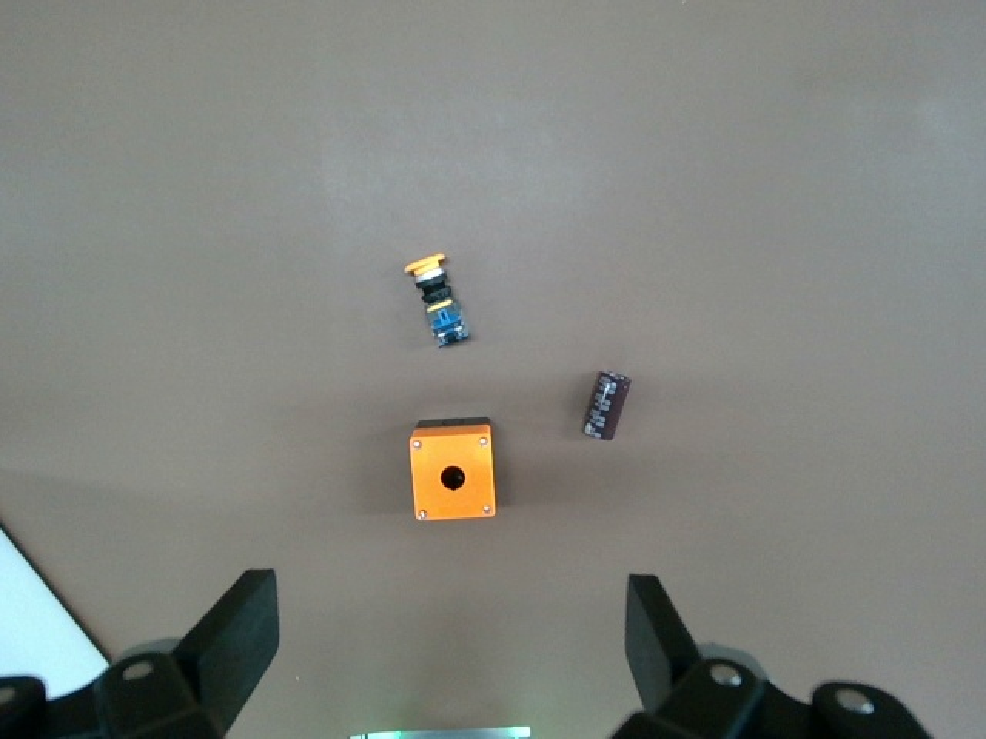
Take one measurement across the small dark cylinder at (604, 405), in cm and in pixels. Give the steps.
Real span: about 6.3 cm
Edges: (595, 437), (615, 374)
Span in pixels = sqrt((615 - 595)^2 + (437 - 374)^2) = 66 px
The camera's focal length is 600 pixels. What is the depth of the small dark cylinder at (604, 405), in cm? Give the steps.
Distance from the camera = focal length * real span / span in pixels = 600 * 6.3 / 66 = 57.3 cm
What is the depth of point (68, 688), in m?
0.572
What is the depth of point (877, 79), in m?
0.532
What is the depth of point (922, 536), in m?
0.614
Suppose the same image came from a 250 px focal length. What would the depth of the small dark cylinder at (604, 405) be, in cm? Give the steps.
Distance from the camera = focal length * real span / span in pixels = 250 * 6.3 / 66 = 23.9 cm
